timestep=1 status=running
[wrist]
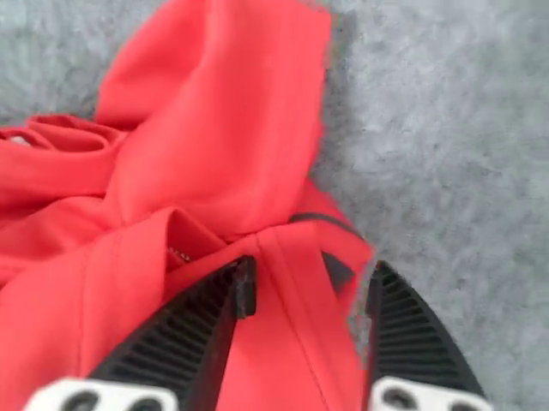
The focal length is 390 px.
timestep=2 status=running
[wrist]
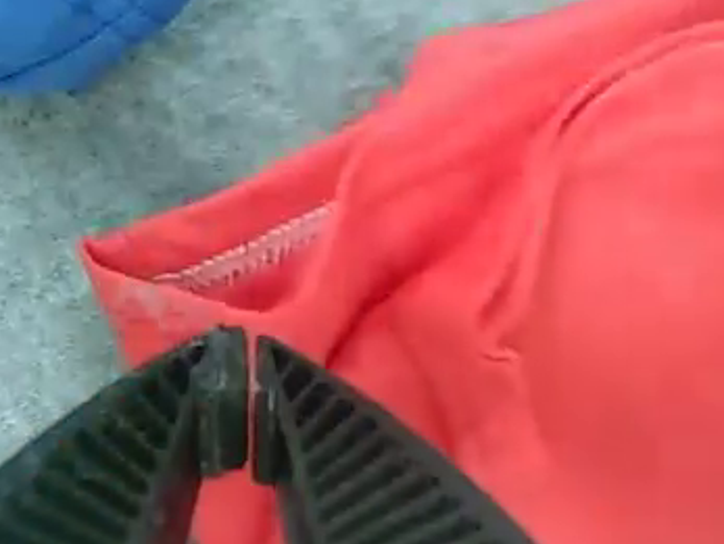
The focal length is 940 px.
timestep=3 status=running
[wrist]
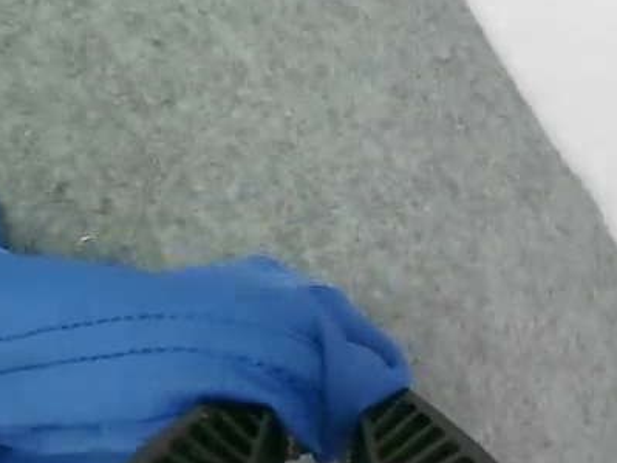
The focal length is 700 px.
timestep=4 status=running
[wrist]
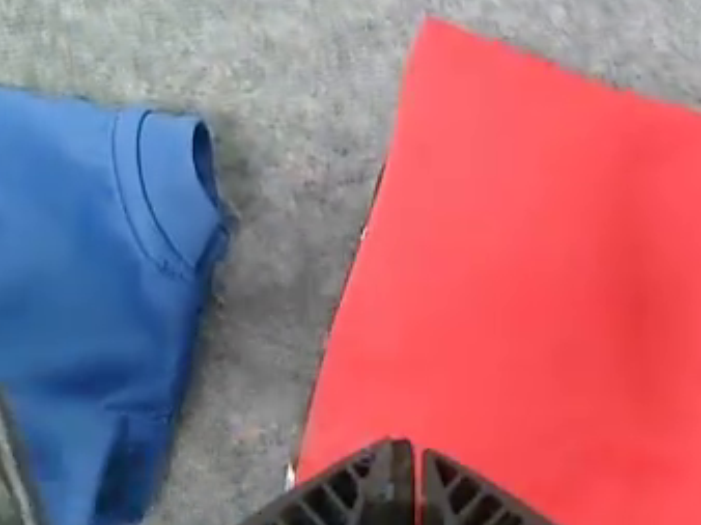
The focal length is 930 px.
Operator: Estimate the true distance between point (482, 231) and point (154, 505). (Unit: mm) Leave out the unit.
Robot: 140
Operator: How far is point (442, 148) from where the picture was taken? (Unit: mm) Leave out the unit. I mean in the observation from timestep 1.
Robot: 159
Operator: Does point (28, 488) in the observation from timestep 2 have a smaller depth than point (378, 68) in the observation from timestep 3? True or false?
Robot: true
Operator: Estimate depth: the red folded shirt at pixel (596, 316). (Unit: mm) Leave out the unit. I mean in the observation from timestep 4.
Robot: 279
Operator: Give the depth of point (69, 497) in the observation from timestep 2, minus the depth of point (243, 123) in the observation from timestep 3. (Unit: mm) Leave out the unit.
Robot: -267
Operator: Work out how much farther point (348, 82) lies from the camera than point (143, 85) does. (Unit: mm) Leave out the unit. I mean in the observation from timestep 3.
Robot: 54
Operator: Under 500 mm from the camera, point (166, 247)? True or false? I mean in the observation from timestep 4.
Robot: true
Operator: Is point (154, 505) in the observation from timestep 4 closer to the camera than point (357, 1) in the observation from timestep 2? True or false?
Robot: false
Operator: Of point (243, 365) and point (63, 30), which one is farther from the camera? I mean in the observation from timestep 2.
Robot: point (63, 30)
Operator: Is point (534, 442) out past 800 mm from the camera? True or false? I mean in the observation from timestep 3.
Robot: false
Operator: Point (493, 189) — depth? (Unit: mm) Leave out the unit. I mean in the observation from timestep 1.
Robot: 165
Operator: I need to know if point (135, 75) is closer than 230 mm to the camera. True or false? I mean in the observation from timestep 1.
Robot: true
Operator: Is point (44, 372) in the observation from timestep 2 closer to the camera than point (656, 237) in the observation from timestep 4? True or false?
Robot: true
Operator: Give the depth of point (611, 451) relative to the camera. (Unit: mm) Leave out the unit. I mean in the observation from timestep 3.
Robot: 443
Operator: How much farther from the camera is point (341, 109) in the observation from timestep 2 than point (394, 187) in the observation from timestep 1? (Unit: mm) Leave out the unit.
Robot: 29
